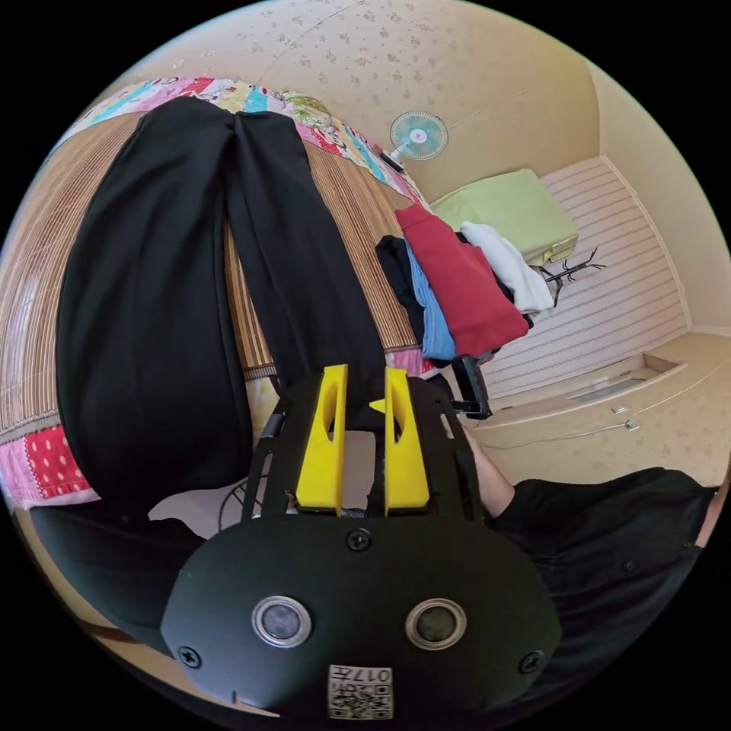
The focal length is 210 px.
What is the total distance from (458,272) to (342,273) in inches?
10.91

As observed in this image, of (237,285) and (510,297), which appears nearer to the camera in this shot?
(237,285)

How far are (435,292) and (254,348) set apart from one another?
418mm

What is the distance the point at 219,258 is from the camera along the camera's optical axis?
21.8 centimetres

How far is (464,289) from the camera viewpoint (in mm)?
453

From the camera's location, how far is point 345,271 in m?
0.393

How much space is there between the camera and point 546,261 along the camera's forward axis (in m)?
1.775

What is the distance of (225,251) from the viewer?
0.240 meters

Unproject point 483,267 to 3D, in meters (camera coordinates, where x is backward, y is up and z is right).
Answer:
(-0.501, 0.296, 0.316)

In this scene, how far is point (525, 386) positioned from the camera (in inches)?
105.80

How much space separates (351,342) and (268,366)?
0.492 ft

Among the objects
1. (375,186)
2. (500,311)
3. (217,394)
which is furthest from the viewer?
(375,186)

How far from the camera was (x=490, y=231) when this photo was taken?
59.4cm

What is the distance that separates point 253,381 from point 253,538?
0.735 ft

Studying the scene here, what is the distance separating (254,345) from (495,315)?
1.667ft

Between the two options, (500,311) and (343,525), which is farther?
(500,311)

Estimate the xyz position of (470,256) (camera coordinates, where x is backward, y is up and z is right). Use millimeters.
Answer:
(-484, 316, 270)

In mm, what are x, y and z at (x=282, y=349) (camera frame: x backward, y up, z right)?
(-262, 32, -111)

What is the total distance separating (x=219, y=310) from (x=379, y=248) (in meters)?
0.462

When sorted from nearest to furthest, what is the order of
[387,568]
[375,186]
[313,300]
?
[387,568]
[313,300]
[375,186]

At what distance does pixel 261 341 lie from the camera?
252 mm

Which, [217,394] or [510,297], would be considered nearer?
[217,394]

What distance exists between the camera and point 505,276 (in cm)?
55.9
